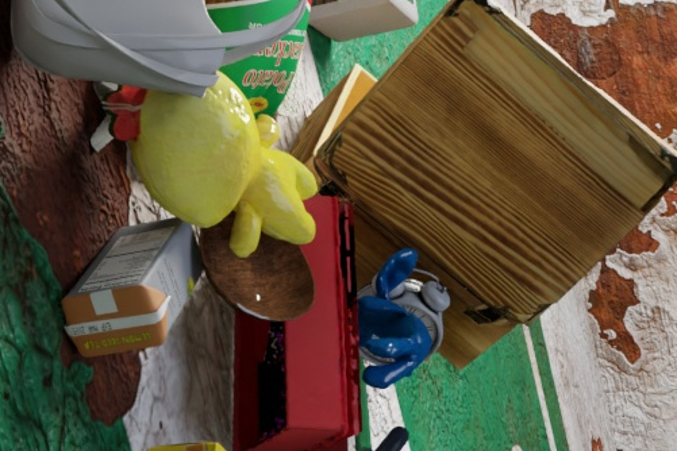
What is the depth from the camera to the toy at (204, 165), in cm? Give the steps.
Opposite edges: (125, 86), (304, 243)
Physical size across the line of sight ≈ 18.6 cm
Size in pixels = √((304 − 125)² + (243 − 86)²) = 238 px
Focal length ≈ 1240 px
Distance from the camera = focal length × physical size / size in pixels = 1240 × 18.6 / 238 = 96.9 cm
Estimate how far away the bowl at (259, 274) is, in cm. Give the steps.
Opposite edges: (199, 243), (313, 300)
Physical size across the line of sight ≈ 10.2 cm
Size in pixels = √((313 − 199)² + (300 − 243)²) = 127 px
Distance from the camera = focal length × physical size / size in pixels = 1240 × 10.2 / 127 = 99.6 cm
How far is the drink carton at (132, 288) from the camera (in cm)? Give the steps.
Opposite edges: (189, 224), (84, 357)
Physical size across the line of sight ≈ 12.6 cm
Size in pixels = √((189 − 84)² + (357 − 224)²) = 169 px
Distance from the camera = focal length × physical size / size in pixels = 1240 × 12.6 / 169 = 92.4 cm
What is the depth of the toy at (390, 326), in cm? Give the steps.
Opposite edges: (390, 256), (403, 378)
Physical size across the line of sight ≈ 11.0 cm
Size in pixels = √((403 − 390)² + (378 − 256)²) = 123 px
Distance from the camera = focal length × physical size / size in pixels = 1240 × 11.0 / 123 = 110.9 cm
